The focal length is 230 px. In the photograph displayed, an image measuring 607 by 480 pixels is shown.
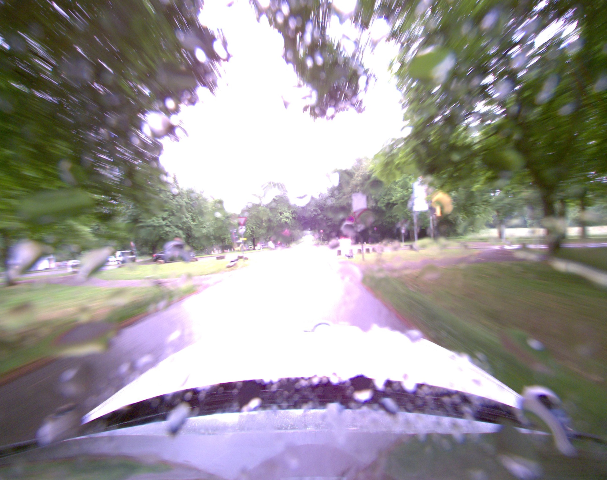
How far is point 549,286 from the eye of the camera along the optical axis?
5.88m

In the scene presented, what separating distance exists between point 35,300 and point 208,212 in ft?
125

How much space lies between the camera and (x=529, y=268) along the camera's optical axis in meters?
8.23

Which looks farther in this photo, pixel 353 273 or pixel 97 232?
pixel 353 273

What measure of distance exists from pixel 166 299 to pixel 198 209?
41670mm

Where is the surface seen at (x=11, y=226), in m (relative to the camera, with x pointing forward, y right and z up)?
(7.06, -9.21, 0.39)

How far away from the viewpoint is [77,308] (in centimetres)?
760

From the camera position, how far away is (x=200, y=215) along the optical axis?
43844 millimetres

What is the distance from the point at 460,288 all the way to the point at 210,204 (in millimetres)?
50927

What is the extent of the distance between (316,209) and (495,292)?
1766 inches

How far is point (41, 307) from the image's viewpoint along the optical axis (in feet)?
26.7

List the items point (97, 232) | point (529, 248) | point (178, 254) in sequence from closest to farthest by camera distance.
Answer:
point (97, 232) < point (529, 248) < point (178, 254)

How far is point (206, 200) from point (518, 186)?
46.8 meters

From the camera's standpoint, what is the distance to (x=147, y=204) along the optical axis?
708 centimetres

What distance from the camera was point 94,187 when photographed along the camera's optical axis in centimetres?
701

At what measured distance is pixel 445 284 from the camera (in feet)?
24.8

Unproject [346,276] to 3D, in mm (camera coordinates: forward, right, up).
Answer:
(8908, 1524, -1450)

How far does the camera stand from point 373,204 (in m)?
44.3

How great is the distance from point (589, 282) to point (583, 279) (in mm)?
422

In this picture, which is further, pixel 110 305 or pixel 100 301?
pixel 100 301

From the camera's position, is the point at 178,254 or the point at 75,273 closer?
the point at 75,273

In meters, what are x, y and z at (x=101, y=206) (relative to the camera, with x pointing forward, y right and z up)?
(6.92, -6.27, 0.97)

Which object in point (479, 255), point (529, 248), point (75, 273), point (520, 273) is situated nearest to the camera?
point (520, 273)
